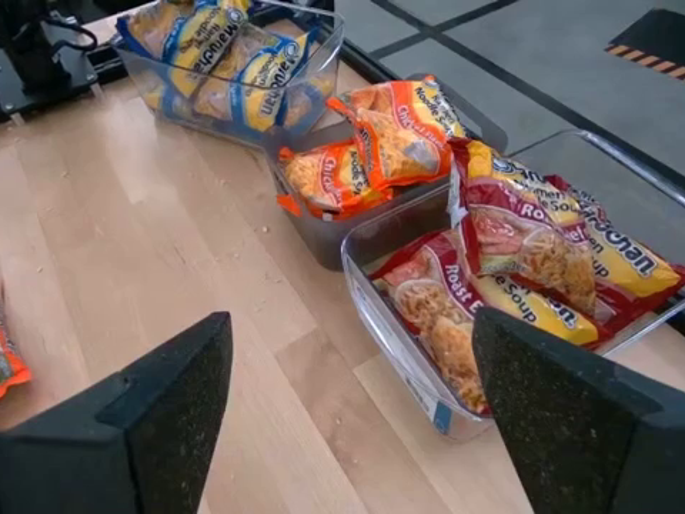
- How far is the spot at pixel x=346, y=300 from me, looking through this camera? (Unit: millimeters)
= 418
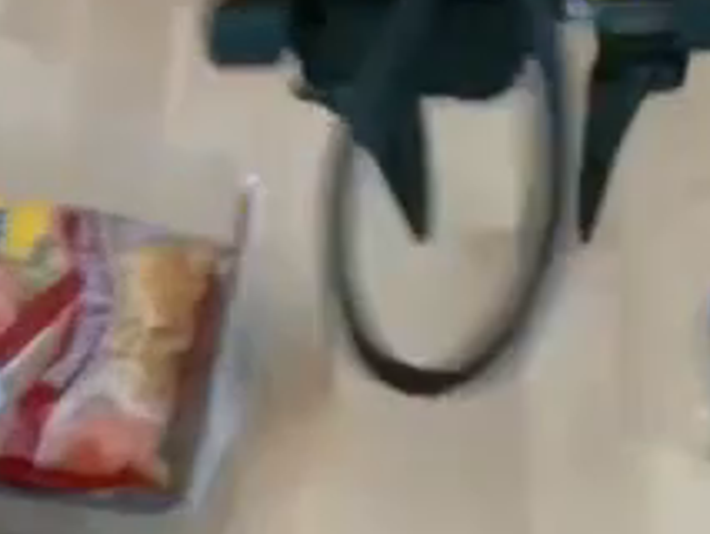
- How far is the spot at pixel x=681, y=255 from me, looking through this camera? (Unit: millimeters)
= 565
